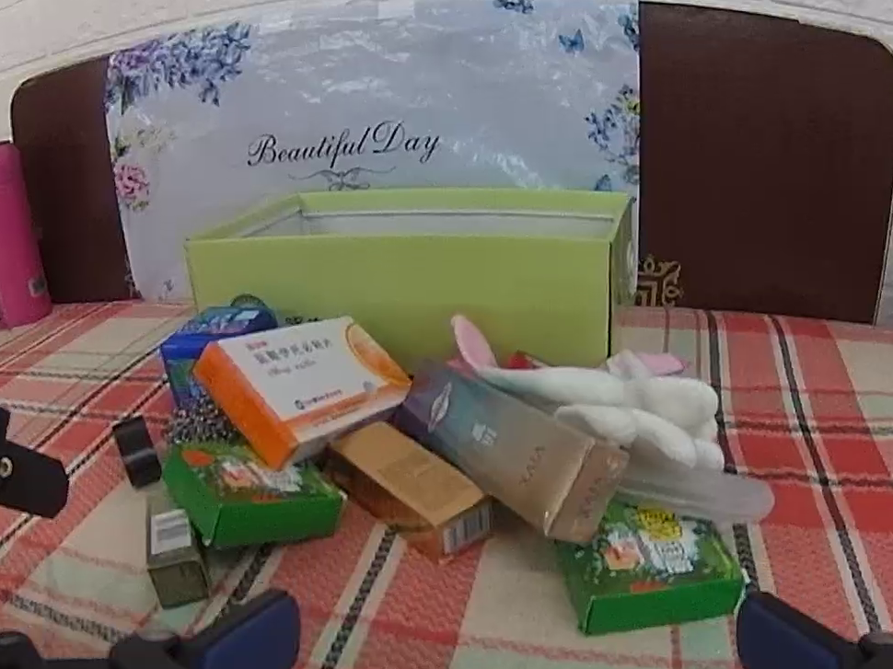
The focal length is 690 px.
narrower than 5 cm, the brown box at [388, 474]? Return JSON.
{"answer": true}
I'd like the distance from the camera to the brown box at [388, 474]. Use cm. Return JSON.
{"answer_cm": 29.2}
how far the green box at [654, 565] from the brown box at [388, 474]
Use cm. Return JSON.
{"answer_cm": 11.9}
